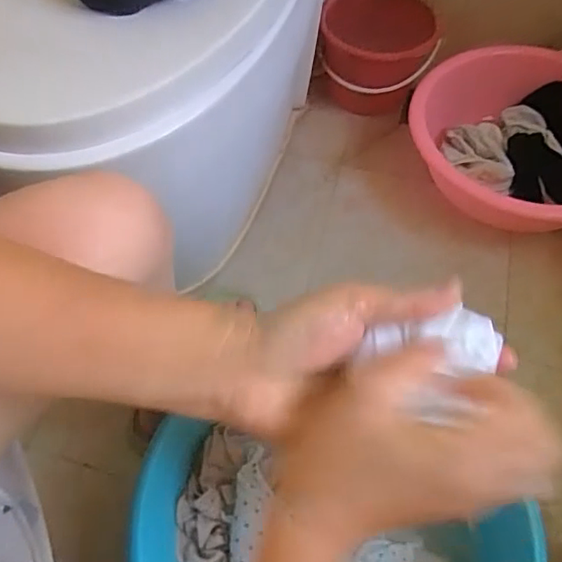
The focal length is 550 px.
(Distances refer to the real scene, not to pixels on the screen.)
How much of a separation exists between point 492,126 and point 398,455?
0.898 m

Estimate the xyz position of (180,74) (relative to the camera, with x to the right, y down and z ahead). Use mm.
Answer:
(-89, -184, 474)

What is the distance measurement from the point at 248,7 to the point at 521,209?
1.647 feet

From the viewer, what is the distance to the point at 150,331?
10.31 inches

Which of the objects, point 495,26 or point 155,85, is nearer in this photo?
point 155,85

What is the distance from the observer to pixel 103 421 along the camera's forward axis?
2.418ft

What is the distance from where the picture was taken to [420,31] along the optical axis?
897 mm

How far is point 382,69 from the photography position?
3.085 feet

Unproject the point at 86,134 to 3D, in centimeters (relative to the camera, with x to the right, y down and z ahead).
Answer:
(-16.8, -12.7, 46.2)

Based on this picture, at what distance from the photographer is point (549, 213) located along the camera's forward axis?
2.632ft

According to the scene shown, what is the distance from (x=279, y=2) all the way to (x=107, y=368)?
0.450 metres

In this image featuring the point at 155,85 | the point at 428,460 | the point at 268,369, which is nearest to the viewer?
the point at 428,460

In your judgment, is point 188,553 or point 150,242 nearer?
point 150,242

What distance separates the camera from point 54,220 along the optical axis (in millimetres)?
330

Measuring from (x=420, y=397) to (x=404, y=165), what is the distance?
0.799 m

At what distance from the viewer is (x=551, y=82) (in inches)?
38.58

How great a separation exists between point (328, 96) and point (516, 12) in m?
0.366

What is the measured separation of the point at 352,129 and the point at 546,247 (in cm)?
40.6

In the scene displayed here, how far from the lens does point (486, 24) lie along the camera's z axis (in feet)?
3.305

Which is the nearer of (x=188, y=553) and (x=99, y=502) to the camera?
(x=188, y=553)

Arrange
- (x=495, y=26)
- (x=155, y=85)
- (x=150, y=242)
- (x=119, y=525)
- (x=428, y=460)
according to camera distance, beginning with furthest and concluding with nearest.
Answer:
(x=495, y=26), (x=119, y=525), (x=155, y=85), (x=150, y=242), (x=428, y=460)

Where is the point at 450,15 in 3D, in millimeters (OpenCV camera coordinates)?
(320, -504, 1014)

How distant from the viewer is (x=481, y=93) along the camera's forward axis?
38.98 inches
